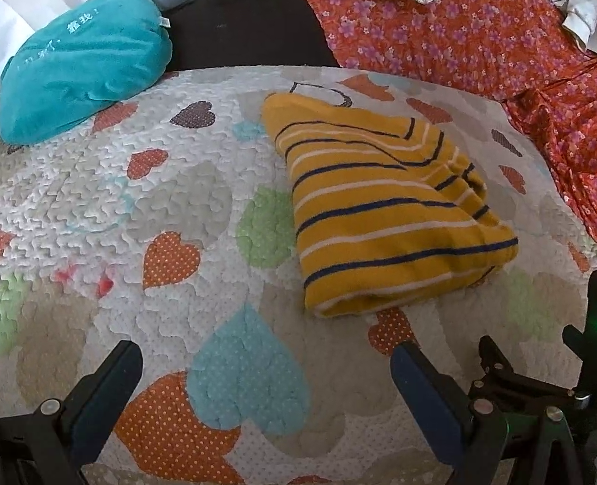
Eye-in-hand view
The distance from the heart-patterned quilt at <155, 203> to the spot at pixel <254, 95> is twenty-seven centimetres.
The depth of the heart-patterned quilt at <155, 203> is twenty-nine centimetres.
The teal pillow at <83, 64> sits thirty-two centimetres from the camera.
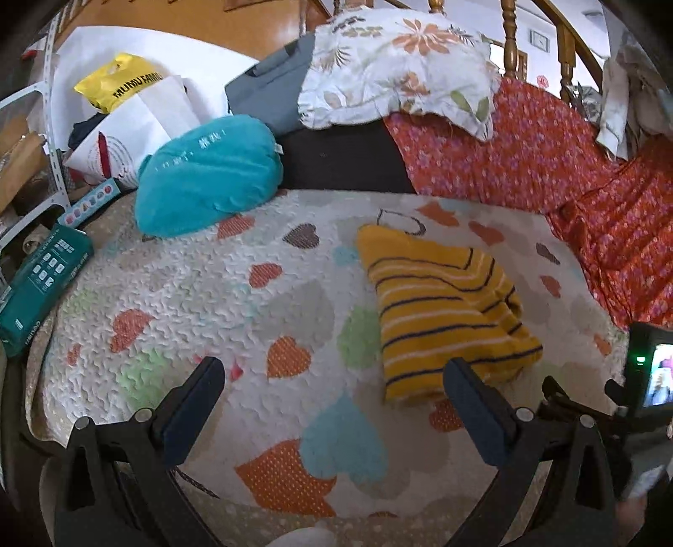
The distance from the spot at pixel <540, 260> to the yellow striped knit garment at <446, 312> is thirty-nine centimetres.
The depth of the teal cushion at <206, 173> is forty-seven centimetres.
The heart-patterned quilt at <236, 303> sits thirty-seven centimetres from the camera.
